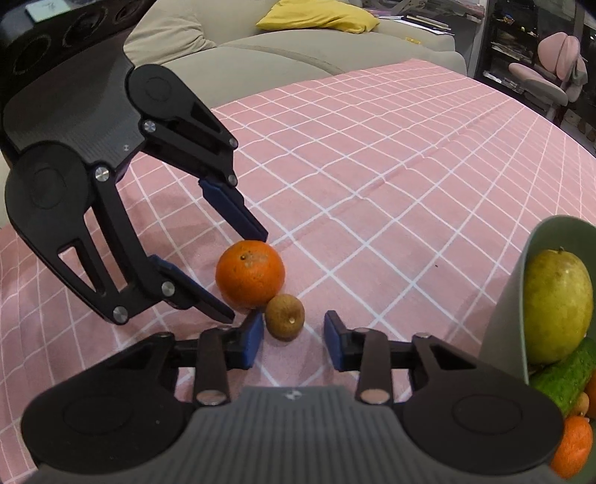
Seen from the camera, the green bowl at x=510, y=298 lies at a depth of 9.7 centimetres.
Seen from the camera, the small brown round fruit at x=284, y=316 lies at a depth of 15.5 centimetres.
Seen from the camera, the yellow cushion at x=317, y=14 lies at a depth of 82.6 centimetres.
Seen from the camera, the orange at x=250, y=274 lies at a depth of 15.7 centimetres.
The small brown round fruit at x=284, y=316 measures 2.5 centimetres across.
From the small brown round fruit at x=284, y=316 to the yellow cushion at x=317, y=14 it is 120.1 centimetres.
